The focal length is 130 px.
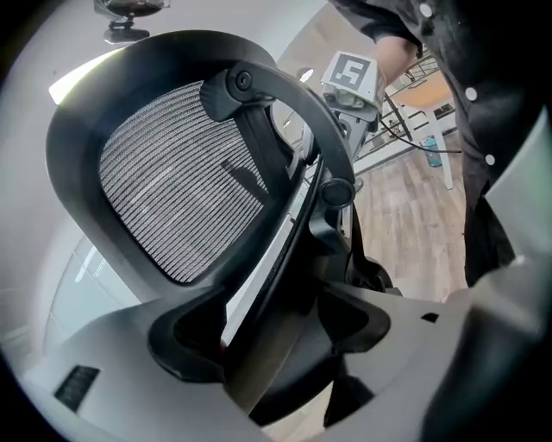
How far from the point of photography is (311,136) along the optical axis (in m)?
0.223

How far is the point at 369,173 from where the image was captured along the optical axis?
155.0 cm

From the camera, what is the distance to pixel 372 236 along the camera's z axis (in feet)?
3.285

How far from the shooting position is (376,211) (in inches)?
43.79

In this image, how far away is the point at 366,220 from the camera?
45.19 inches

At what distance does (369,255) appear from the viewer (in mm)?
911

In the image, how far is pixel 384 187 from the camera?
119.8 centimetres

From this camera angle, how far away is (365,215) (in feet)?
3.968
